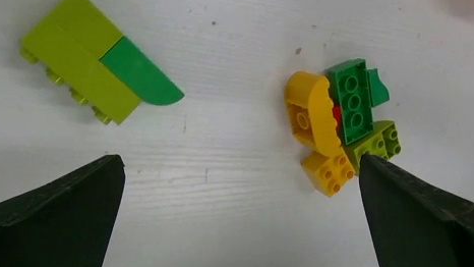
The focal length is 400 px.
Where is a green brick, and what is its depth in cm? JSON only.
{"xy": [71, 65], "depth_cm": 19.9}
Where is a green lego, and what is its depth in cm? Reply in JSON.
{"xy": [125, 60], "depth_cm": 21.0}
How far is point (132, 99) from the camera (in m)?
0.22
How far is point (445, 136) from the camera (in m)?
0.40
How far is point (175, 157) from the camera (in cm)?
27.1
